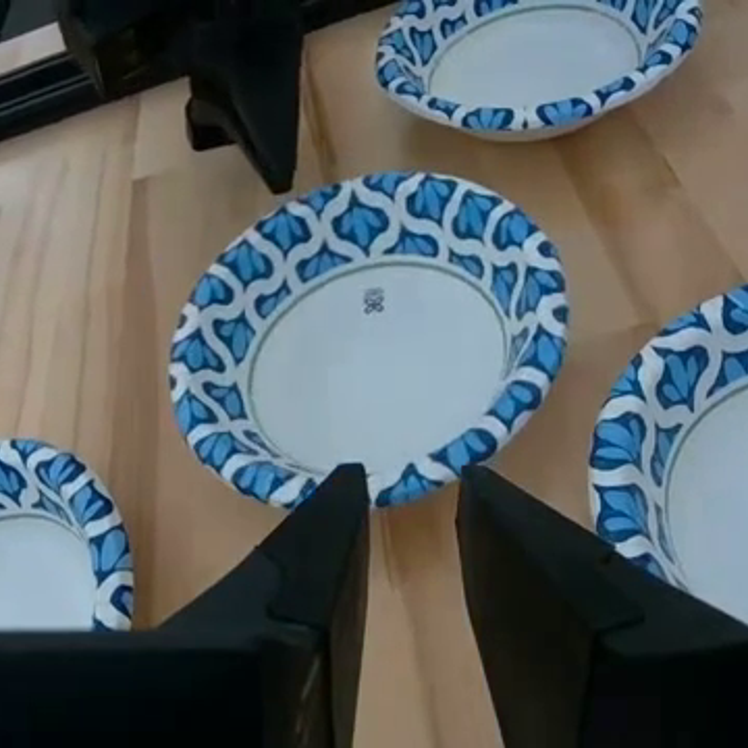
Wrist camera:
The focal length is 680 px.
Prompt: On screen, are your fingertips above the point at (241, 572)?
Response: yes

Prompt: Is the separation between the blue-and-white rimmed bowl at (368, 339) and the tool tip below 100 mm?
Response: no

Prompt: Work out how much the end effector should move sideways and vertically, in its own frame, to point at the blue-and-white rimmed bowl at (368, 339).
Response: 10 mm to the left and 44 mm down

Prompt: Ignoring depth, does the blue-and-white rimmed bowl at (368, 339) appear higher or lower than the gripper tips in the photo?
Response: higher

